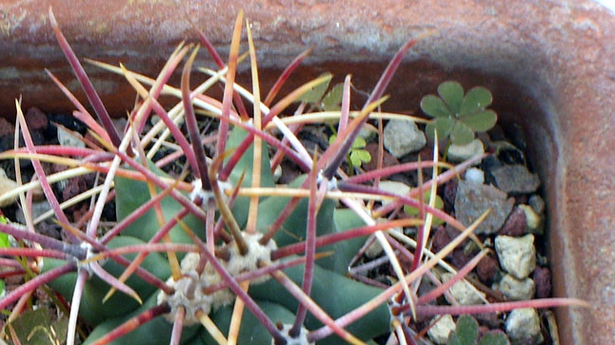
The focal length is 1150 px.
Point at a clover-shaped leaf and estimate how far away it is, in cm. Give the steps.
Position in the image: (458, 112)
Edges: (422, 110), (495, 112)
Size in the image = √((495 - 422)² + (112 - 110)²) = 73 px
Actual size ≈ 1.5 cm
Distance = focal length · actual size / size in the image = 1150 · 1.5 / 73 = 23.6 cm
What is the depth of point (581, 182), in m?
0.222
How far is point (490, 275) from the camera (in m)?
0.236
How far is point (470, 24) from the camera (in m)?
0.236
